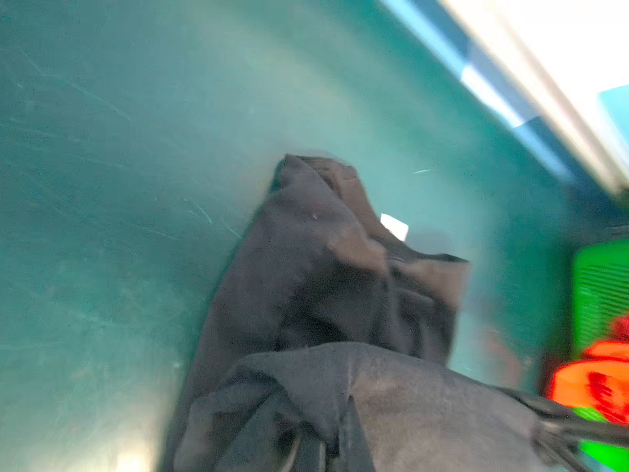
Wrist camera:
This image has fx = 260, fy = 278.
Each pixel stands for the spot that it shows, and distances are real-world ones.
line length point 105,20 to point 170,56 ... 3.5 centimeters.
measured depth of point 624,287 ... 33.7 centimeters.
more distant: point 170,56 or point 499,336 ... Point 499,336.
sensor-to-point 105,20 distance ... 17.2 centimeters.
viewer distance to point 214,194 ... 18.9 centimeters.
